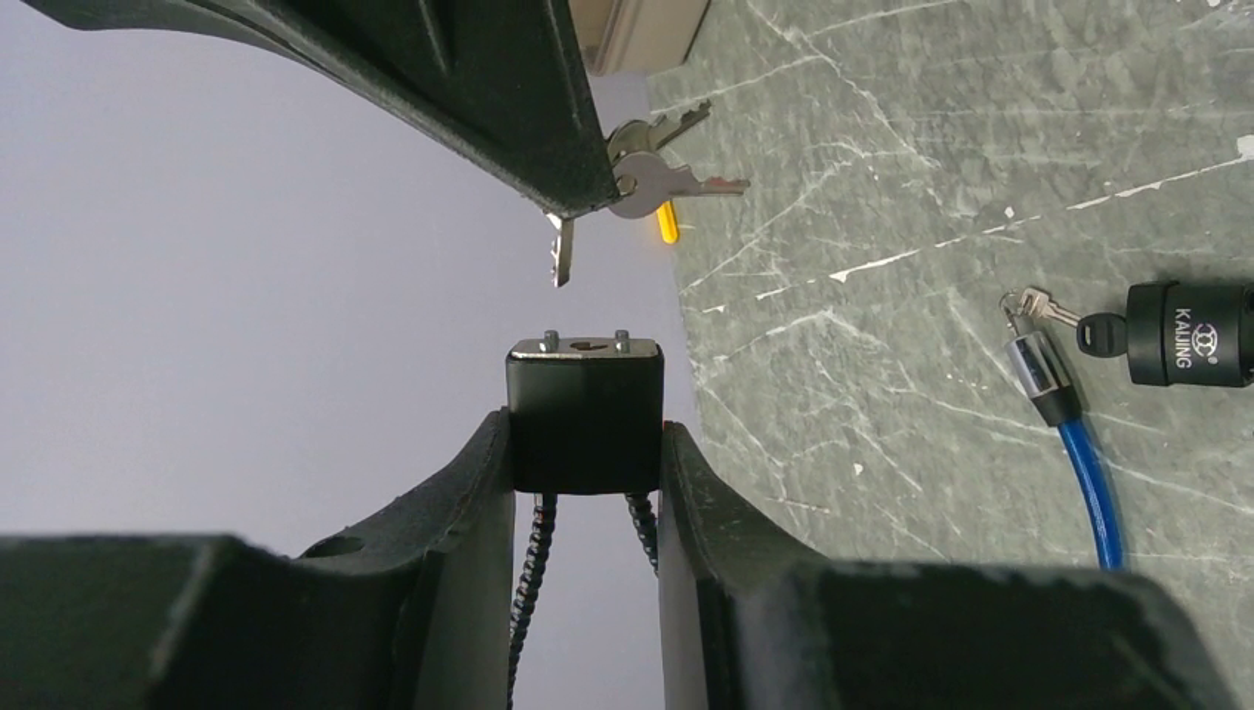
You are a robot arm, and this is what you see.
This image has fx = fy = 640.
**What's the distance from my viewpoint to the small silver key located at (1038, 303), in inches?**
Roughly 16.6 inches

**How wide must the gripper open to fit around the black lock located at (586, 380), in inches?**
Roughly 1.3 inches

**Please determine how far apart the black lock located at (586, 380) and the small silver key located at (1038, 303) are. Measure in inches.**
Roughly 16.0 inches

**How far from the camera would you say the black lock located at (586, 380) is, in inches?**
Roughly 5.2 inches

